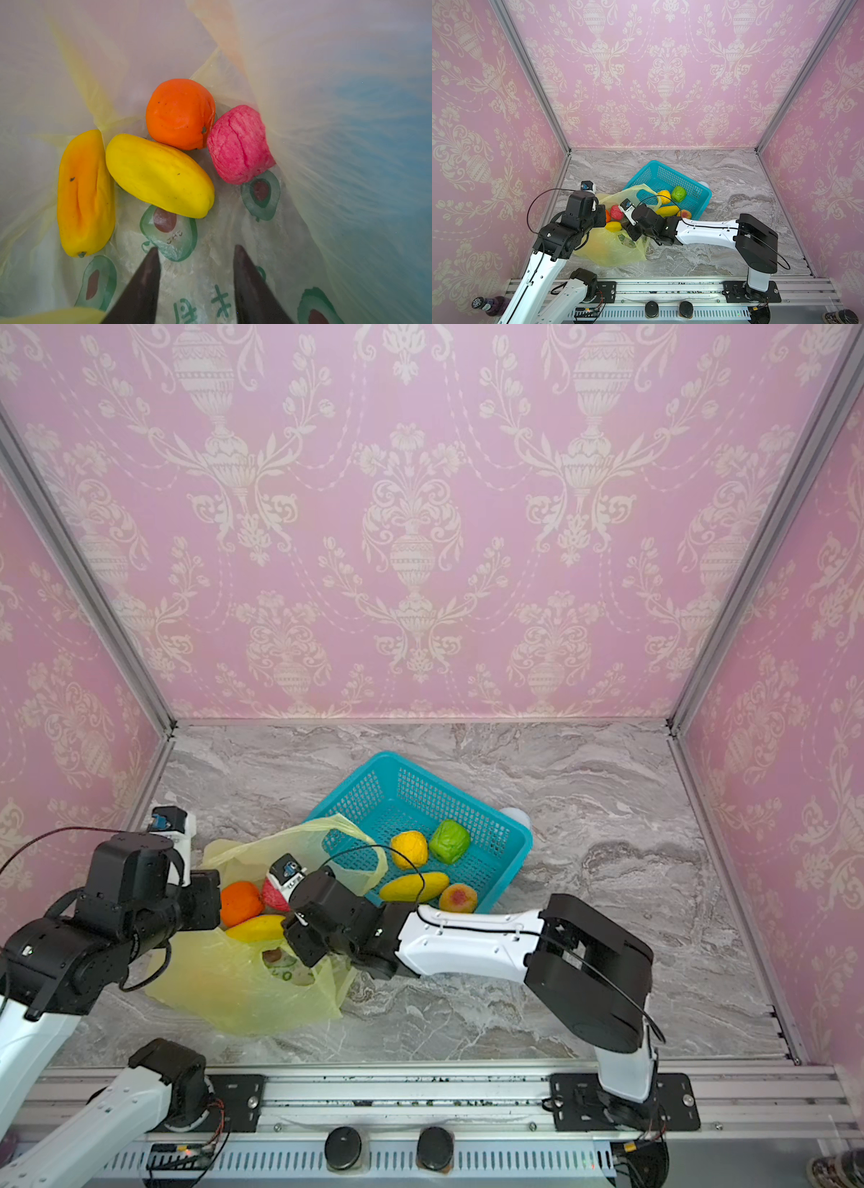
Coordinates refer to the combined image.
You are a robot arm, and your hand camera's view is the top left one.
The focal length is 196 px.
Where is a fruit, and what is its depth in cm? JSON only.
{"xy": [159, 174], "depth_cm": 17.9}
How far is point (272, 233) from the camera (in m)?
0.19
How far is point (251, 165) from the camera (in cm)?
16.8
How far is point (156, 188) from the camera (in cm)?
18.0
